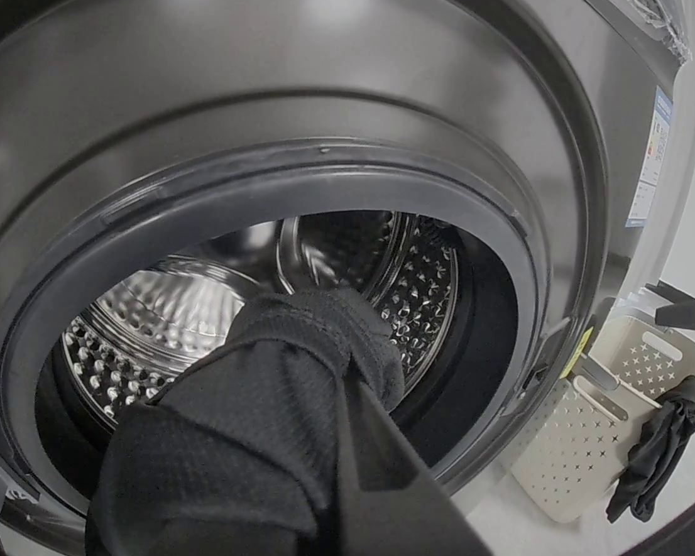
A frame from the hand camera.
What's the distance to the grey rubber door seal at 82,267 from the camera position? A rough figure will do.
3 inches
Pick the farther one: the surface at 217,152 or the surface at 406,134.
the surface at 406,134
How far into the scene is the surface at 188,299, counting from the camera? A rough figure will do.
16 inches
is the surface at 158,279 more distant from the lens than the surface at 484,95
yes
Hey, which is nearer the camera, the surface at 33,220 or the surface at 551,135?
the surface at 33,220
